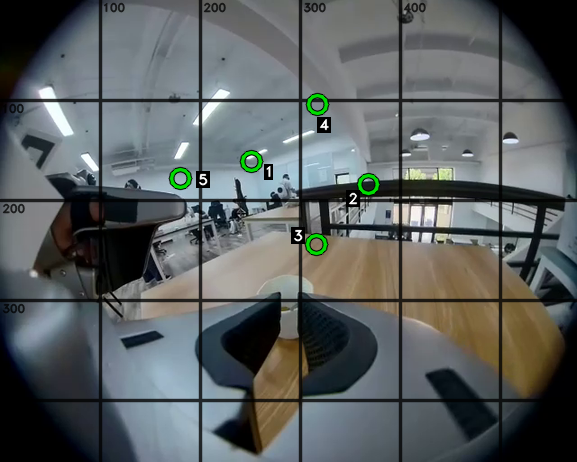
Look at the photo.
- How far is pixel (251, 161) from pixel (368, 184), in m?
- ~6.80 m
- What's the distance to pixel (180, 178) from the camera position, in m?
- ~4.35 m
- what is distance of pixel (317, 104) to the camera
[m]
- ~3.26 m
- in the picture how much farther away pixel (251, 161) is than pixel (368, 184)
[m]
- ~5.60 m
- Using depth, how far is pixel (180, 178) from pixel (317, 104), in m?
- ~5.57 m
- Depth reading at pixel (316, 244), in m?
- ~0.65 m
